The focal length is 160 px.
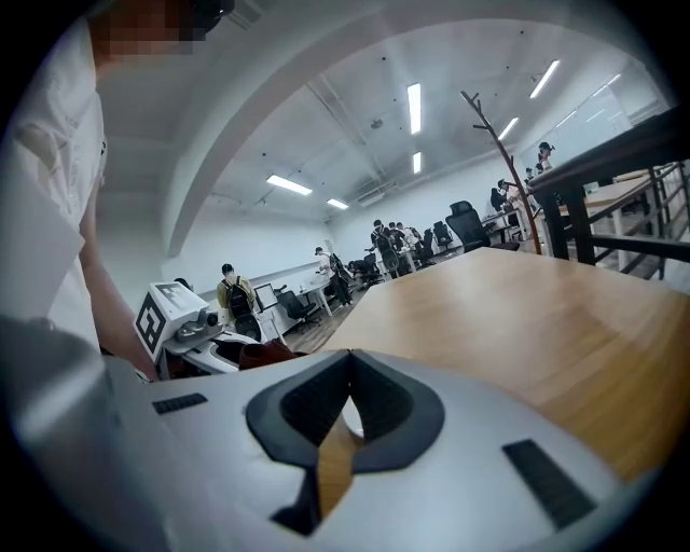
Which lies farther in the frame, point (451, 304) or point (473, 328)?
point (451, 304)

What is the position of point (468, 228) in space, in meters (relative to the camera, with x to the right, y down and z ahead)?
(1.465, -0.550, 1.697)

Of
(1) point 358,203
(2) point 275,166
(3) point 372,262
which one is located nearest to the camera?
(2) point 275,166

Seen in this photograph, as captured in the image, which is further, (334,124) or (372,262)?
(372,262)

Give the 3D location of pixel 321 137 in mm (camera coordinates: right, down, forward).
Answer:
(-523, -2613, 2582)

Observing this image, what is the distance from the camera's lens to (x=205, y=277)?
2.516m

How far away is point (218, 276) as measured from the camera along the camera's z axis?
2.749 m

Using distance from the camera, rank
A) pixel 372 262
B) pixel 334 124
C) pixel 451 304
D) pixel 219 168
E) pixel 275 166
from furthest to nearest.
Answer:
1. pixel 372 262
2. pixel 275 166
3. pixel 334 124
4. pixel 219 168
5. pixel 451 304

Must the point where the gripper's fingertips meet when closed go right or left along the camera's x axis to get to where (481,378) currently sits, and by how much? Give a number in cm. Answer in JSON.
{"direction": "right", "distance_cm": 19.6}

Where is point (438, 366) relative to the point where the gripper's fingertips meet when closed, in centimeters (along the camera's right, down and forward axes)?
(16.2, 10.9, 13.3)

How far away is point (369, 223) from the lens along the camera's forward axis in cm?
557.2

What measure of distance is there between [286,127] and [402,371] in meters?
3.325

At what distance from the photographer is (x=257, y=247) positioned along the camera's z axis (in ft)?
12.015

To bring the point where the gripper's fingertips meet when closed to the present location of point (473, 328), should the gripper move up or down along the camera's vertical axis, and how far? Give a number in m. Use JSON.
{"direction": "down", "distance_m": 0.063}

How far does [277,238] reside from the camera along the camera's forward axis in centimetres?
421.5

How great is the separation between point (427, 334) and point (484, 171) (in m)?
6.579

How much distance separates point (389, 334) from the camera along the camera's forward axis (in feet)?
1.382

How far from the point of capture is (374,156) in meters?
3.823

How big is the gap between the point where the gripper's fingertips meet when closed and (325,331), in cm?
302.7

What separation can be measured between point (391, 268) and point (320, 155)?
2902 mm

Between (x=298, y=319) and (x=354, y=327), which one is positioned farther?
(x=298, y=319)

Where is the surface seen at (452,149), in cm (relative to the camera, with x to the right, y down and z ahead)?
(332.4, -398.2, 395.4)

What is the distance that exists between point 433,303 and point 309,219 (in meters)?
5.723

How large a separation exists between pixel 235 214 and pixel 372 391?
4.479m

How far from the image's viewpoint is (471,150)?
3.801 meters

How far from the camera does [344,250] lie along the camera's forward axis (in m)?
5.829

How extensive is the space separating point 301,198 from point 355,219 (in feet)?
6.786
